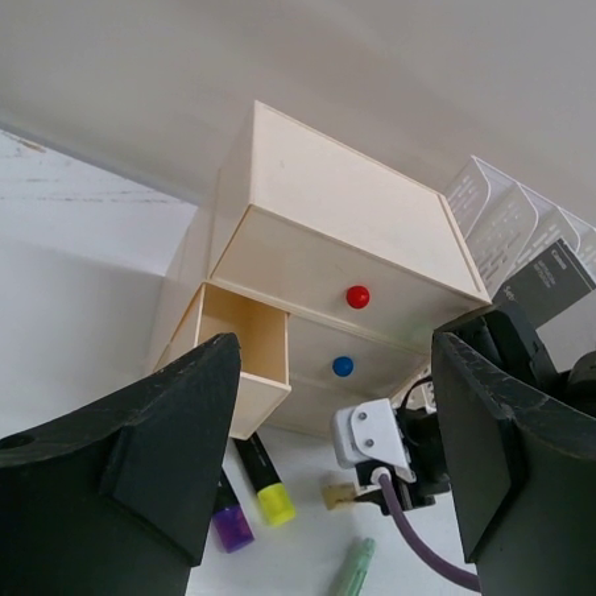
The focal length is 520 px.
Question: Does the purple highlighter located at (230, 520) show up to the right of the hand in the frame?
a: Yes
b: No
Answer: b

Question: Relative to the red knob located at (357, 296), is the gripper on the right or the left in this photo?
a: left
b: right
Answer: a

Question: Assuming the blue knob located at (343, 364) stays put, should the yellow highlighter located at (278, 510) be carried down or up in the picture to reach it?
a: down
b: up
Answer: b

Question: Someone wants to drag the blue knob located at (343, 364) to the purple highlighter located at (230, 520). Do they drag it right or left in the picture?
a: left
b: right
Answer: a

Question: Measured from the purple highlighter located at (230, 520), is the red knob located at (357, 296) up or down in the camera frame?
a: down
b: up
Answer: b

